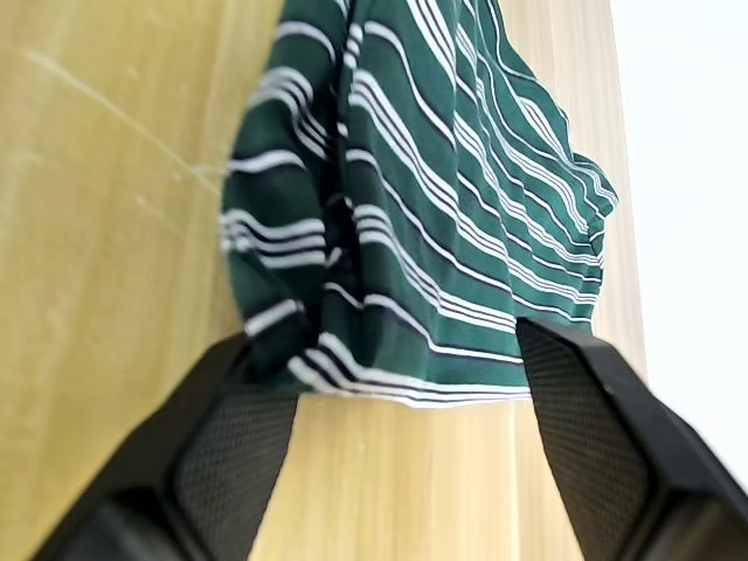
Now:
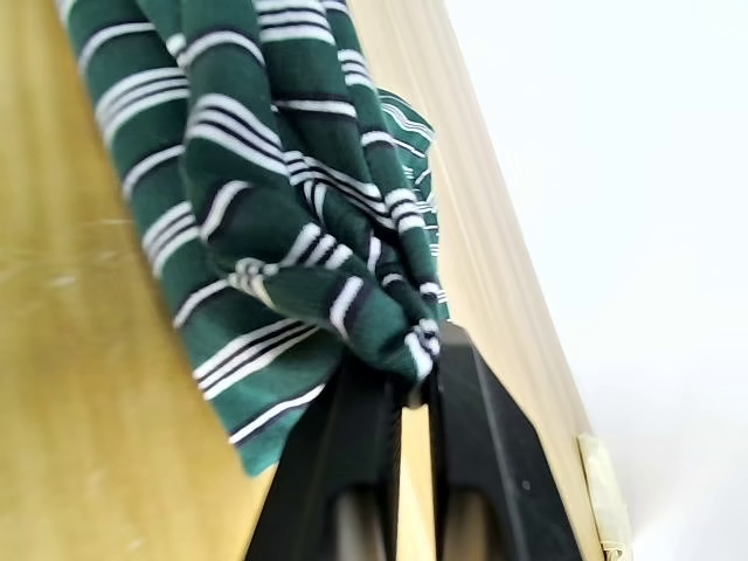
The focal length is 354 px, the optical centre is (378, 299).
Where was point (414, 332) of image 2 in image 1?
moved
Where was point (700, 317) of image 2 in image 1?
out of view
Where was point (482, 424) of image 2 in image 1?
on the gripper
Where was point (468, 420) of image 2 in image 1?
on the gripper
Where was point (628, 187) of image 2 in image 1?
out of view
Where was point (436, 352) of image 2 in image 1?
moved
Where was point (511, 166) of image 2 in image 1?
[680, 235]
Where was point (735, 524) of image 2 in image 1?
out of view
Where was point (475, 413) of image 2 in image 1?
on the gripper
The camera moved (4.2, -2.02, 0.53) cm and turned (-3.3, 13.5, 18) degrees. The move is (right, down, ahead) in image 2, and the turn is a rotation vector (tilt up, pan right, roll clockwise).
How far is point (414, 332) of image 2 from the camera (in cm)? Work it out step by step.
Same point in image 1: it moved, so can't triangulate
Depth ≈ 6.8 cm
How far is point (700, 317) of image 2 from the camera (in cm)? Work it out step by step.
Same point in image 1: out of view, so can't triangulate
Depth ≈ 57.7 cm
